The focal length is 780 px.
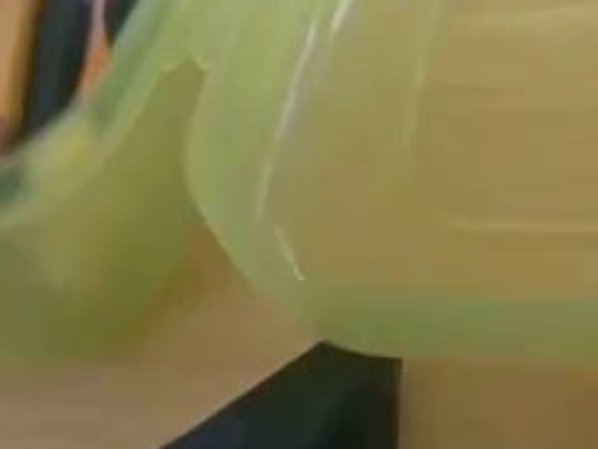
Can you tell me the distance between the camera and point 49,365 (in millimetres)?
128

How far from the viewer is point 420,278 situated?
0.123m

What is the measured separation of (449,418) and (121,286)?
56 mm

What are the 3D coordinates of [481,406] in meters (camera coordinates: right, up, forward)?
(0.025, -0.025, 0.104)

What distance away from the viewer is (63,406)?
0.123 metres

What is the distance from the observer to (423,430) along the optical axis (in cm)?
10.4

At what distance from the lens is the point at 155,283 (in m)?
0.133

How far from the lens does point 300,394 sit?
0.076 metres

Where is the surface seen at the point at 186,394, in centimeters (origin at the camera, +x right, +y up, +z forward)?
(-1.5, -2.4, 11.9)

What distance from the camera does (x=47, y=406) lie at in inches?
4.87

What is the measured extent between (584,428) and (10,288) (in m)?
0.087

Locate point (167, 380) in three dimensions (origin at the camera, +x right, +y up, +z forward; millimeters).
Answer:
(-18, -23, 122)

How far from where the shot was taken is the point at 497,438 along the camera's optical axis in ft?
0.332

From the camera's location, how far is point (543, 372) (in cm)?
10.5
